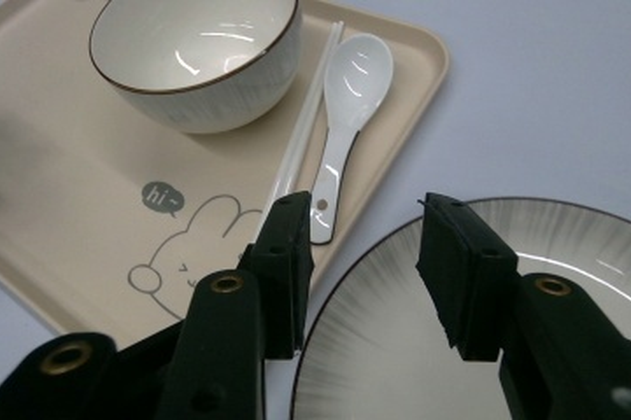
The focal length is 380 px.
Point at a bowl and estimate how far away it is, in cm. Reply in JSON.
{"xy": [197, 56], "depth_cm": 25.9}
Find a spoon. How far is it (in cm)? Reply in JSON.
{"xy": [358, 74], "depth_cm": 23.6}
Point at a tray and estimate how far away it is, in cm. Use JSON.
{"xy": [114, 203], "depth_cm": 23.2}
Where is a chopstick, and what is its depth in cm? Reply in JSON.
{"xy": [290, 168], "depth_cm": 22.7}
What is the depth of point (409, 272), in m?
0.179
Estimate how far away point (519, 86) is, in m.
0.236
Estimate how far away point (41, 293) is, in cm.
21.0
